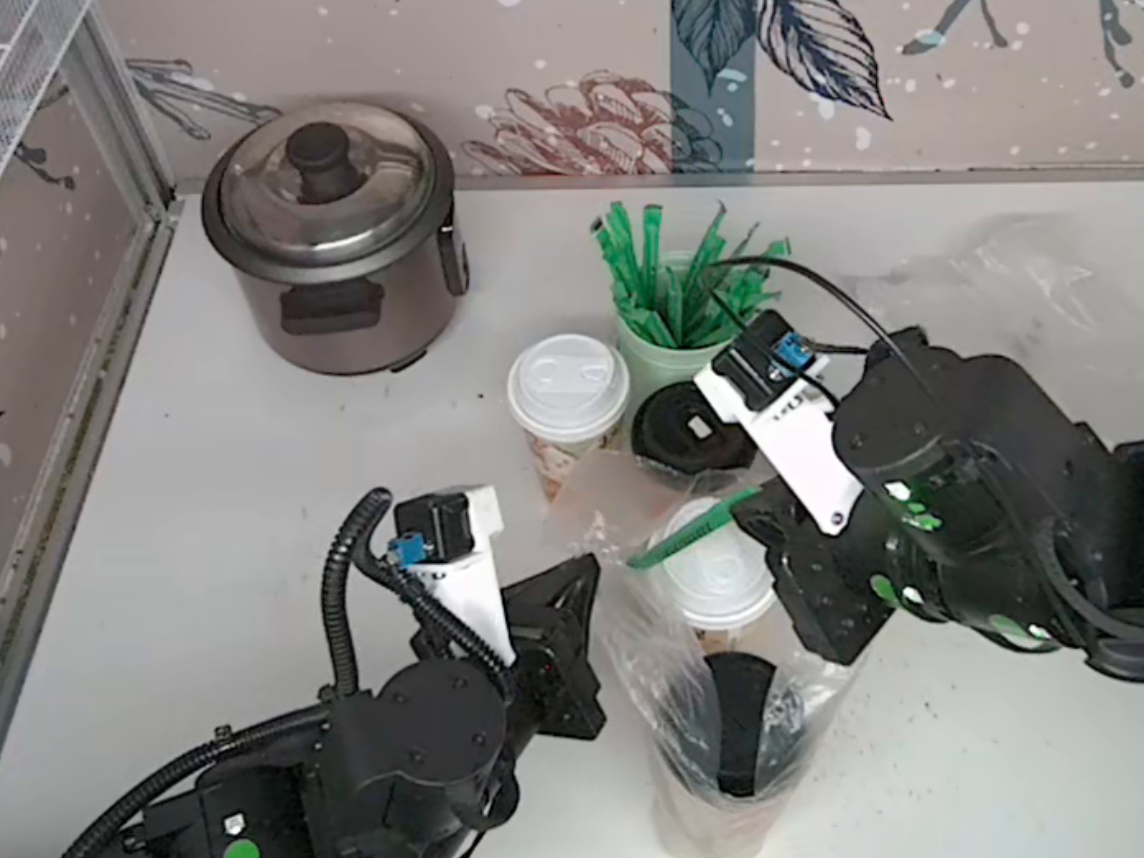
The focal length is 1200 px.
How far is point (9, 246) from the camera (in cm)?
103.5
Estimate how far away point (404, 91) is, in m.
1.201
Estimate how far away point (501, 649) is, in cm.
62.2
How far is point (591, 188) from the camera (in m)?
1.289
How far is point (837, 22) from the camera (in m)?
1.153
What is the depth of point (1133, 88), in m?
1.201
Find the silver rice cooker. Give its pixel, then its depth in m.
(343, 247), 0.945 m
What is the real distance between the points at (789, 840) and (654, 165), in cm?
68.8
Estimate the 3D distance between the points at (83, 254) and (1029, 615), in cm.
105.0
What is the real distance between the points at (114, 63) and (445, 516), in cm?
76.9
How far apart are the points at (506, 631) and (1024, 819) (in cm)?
44.7
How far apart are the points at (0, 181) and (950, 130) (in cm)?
86.5
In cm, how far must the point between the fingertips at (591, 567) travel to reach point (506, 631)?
10.7
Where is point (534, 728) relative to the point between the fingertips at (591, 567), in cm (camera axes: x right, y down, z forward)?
-2.4, 6.0, -9.5
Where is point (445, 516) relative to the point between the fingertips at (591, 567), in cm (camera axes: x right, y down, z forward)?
-6.6, -5.2, -11.3
